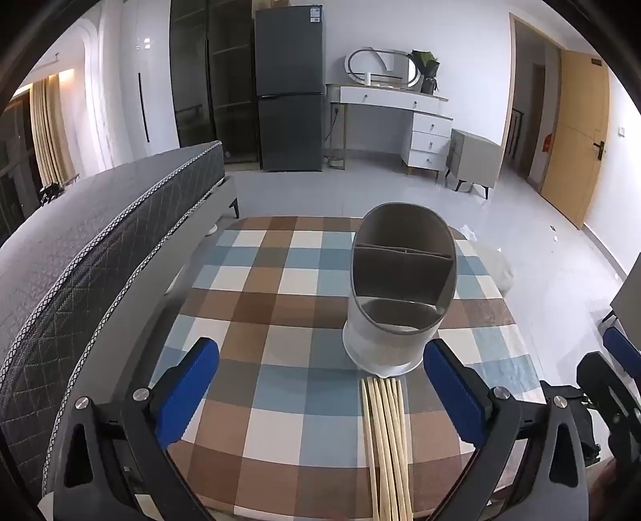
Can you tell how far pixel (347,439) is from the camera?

Looks like 0.23 m.

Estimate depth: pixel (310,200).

Estimated at 1.48 m.

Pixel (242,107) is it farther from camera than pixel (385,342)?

Yes

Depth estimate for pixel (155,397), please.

The camera is 0.06 m from pixel (155,397).

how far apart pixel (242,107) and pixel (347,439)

Best guess: 2.14 m.

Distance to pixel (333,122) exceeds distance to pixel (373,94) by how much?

Pixel (333,122) is 0.49 m farther back.

